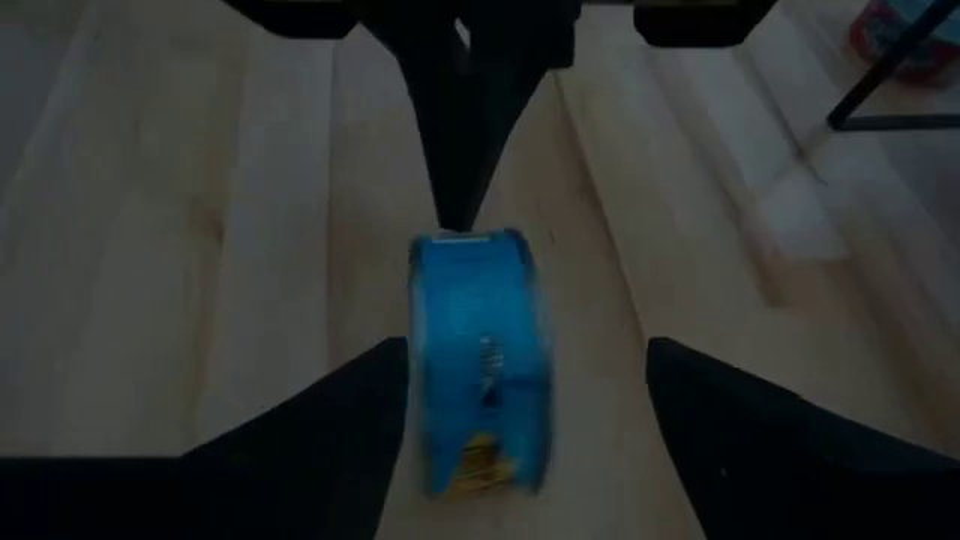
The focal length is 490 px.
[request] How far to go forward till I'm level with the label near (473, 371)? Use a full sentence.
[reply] Depth-wise, along the approach, the label near (473, 371) lies in front of the fingers by 7 mm.
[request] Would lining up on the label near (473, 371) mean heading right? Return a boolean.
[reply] False
